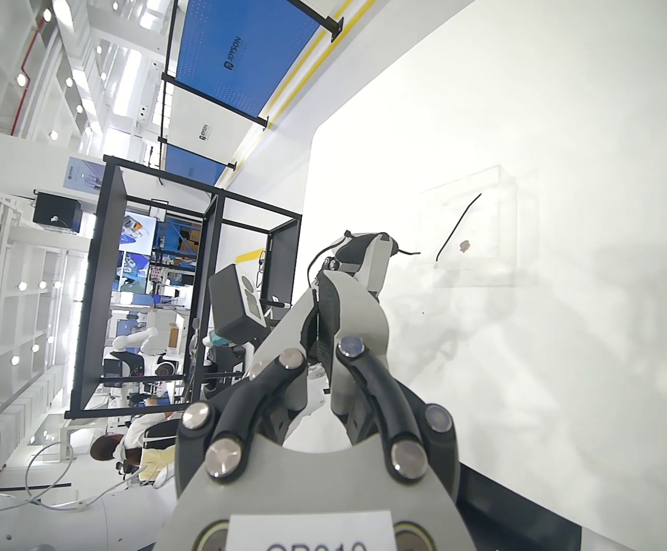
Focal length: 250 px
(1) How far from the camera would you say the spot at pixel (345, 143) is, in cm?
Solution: I'd estimate 54.9 centimeters.
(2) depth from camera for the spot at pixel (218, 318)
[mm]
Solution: About 215 millimeters.
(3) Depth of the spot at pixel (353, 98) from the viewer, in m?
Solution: I'd estimate 0.549 meters.
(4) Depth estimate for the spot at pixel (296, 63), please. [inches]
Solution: The spot at pixel (296, 63) sits about 101.2 inches away.
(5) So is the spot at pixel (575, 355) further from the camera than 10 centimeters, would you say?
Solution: yes
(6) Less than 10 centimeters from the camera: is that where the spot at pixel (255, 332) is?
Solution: no
